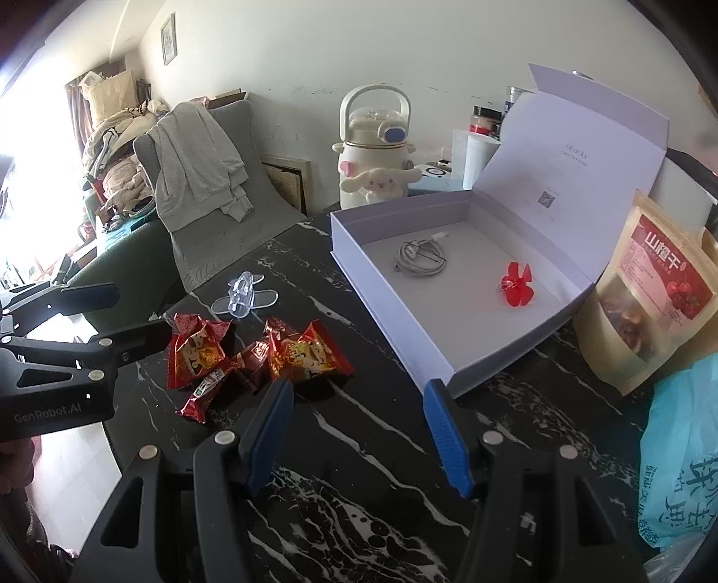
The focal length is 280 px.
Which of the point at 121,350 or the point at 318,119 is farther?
the point at 318,119

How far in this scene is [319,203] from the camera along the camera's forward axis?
0.960 m

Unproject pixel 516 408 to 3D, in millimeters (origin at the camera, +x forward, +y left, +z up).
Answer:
(200, -138, -85)

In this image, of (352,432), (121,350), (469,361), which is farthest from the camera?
(469,361)

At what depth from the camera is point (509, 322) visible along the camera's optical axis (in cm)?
25.8

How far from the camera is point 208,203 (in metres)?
0.751

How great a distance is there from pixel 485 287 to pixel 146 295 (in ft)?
3.486

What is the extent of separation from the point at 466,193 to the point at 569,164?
0.534 feet

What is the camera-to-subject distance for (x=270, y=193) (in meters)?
0.906

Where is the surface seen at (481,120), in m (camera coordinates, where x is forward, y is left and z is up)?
(0.403, -0.242, 0.370)

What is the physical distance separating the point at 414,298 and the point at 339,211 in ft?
0.420

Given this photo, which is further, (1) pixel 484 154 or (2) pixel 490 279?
(1) pixel 484 154

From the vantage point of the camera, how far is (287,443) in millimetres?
188

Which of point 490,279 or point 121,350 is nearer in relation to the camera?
point 121,350

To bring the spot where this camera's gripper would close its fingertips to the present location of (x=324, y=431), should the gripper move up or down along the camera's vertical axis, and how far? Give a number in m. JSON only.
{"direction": "down", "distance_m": 0.056}

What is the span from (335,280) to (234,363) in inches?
5.73

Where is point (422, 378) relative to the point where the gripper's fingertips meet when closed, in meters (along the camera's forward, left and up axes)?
(0.081, -0.050, -0.017)

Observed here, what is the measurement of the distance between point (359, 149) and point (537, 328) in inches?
10.86

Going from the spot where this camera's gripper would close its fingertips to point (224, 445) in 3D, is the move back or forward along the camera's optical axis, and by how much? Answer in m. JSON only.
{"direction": "back", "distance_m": 0.060}

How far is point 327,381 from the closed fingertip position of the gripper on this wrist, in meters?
0.102

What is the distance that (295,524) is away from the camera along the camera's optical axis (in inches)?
5.74

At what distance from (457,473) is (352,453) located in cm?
13.2

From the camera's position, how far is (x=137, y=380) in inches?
8.48

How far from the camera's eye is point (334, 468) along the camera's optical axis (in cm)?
17.6

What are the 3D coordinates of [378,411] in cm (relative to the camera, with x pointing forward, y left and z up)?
(20.7, -1.7, -7.9)

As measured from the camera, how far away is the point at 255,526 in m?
0.142

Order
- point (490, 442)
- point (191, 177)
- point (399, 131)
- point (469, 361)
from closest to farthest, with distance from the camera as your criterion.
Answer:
point (490, 442) < point (469, 361) < point (399, 131) < point (191, 177)
